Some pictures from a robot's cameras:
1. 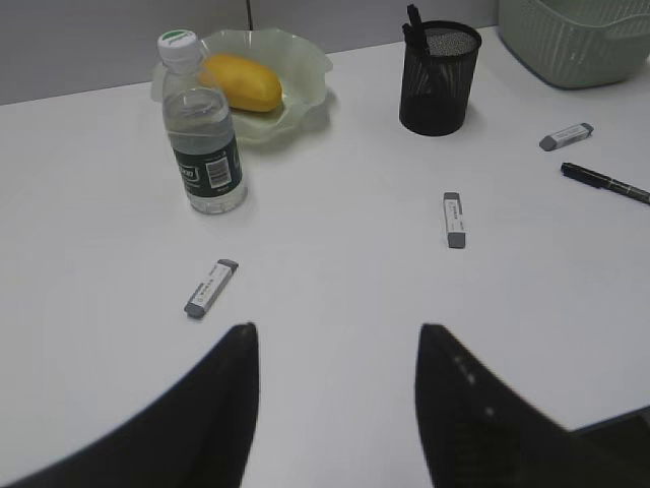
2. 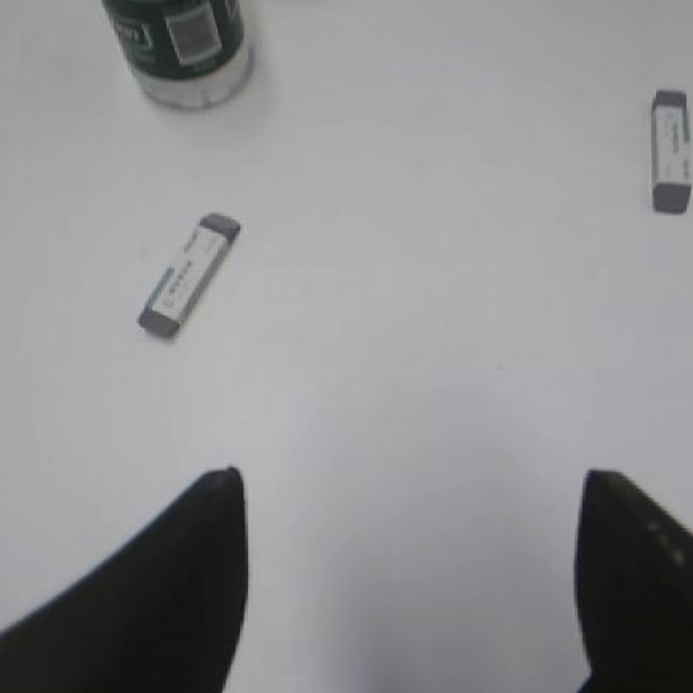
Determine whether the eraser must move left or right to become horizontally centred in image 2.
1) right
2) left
1)

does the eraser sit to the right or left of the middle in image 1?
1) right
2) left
1)

